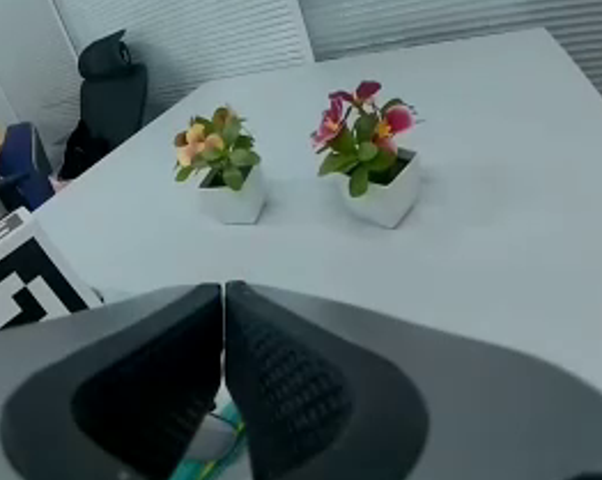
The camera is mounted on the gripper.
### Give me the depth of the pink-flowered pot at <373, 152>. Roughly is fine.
31cm

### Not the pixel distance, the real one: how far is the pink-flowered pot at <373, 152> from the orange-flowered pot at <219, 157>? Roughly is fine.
17cm

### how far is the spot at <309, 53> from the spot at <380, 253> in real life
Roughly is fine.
73cm

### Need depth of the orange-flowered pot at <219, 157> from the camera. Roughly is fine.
38cm

